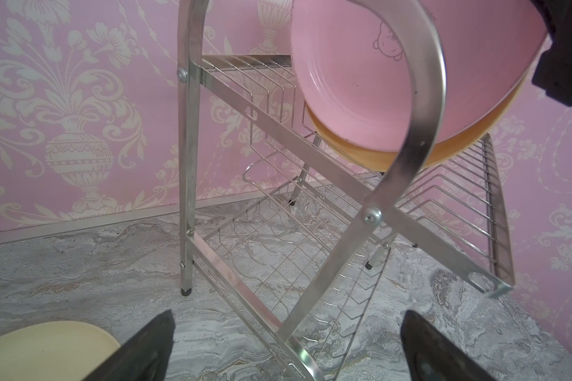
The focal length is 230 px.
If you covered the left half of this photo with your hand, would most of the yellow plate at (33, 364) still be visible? No.
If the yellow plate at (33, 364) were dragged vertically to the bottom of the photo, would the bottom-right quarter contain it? No.
